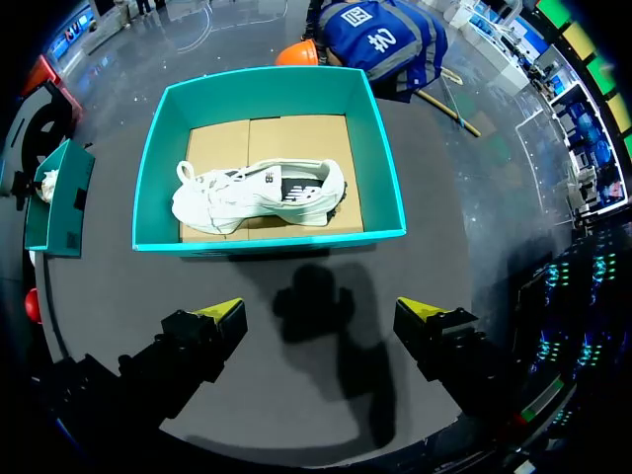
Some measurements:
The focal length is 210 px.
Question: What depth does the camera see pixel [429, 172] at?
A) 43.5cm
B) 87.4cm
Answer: A)

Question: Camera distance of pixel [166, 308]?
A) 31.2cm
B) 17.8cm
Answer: A)

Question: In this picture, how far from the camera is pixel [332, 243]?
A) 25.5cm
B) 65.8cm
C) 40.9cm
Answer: A)

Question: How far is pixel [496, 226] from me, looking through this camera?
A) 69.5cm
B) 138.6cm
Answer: B)

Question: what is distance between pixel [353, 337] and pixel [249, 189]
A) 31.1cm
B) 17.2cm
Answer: A)

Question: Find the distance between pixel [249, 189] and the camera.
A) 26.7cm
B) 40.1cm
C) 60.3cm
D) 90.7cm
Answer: A)

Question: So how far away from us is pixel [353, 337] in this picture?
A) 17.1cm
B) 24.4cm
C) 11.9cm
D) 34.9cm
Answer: D)

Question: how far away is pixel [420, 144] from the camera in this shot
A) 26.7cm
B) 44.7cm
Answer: B)

